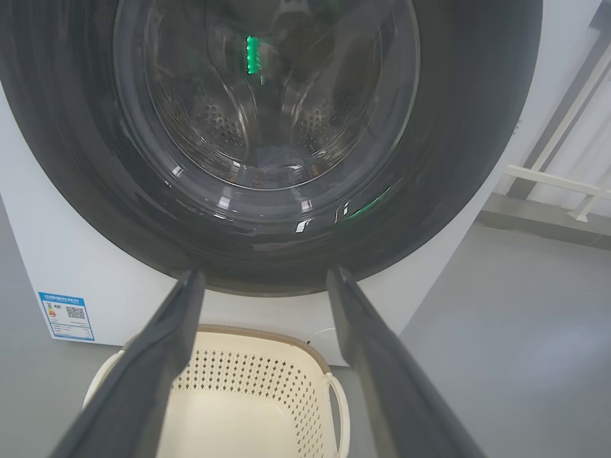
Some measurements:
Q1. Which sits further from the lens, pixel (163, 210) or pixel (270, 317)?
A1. pixel (270, 317)

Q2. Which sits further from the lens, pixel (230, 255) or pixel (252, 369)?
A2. pixel (252, 369)

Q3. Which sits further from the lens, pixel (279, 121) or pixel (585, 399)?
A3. pixel (585, 399)

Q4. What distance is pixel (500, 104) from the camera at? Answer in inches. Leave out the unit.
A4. 11.2

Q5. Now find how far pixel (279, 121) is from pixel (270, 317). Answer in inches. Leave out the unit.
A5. 11.4

